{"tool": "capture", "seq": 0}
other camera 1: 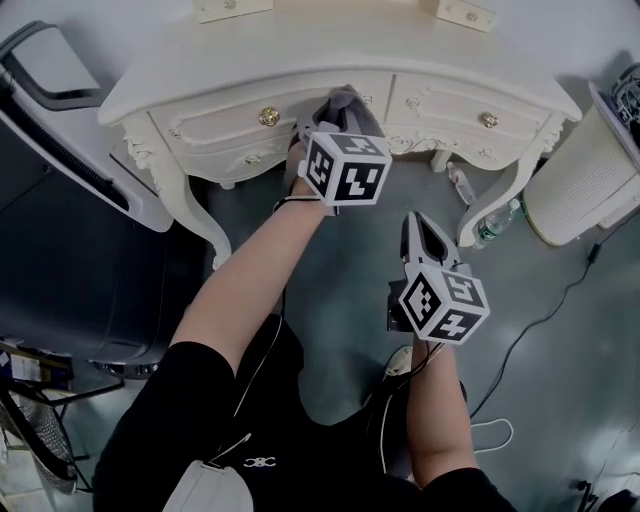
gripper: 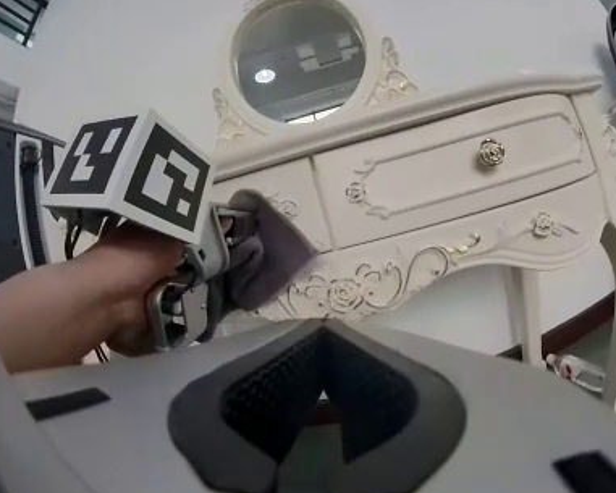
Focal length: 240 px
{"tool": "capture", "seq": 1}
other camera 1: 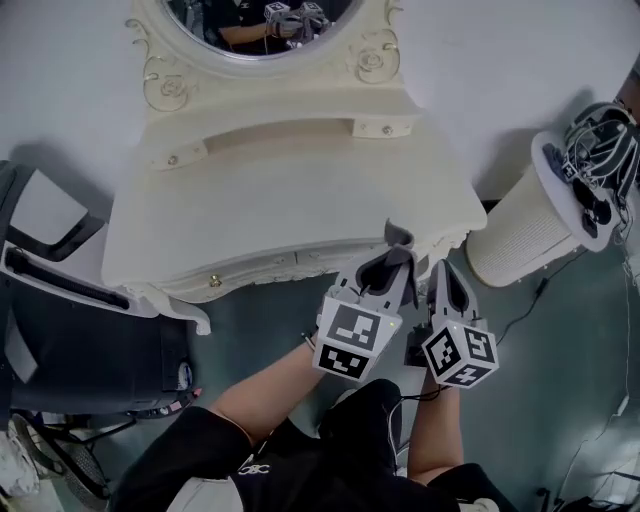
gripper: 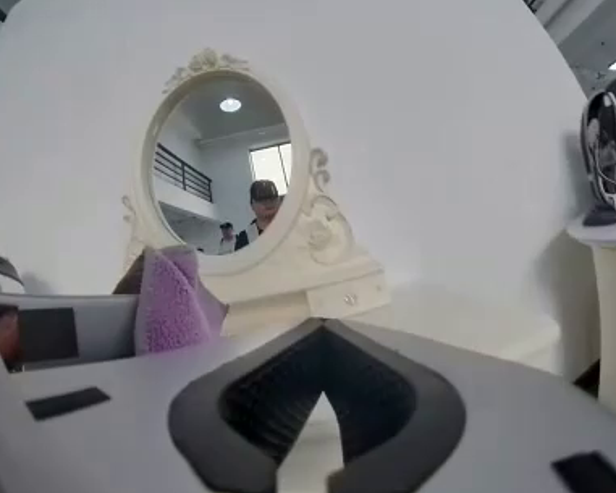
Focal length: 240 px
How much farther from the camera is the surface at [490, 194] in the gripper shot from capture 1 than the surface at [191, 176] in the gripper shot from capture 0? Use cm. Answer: 48.3cm.
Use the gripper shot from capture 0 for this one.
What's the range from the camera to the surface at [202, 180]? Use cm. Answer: 15.2cm.
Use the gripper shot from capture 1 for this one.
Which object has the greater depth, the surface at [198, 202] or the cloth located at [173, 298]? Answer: The surface at [198, 202].
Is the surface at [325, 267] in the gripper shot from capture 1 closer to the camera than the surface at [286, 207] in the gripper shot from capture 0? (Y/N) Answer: N.
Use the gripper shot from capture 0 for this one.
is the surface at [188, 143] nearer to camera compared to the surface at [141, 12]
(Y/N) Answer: Y.
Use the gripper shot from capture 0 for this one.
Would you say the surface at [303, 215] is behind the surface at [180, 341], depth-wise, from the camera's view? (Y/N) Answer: Y.
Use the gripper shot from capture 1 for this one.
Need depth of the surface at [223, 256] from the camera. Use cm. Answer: 62.3cm.
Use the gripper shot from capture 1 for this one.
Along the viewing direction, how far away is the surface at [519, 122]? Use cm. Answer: 62.7cm.
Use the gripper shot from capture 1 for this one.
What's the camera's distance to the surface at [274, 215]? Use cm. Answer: 64.9cm.
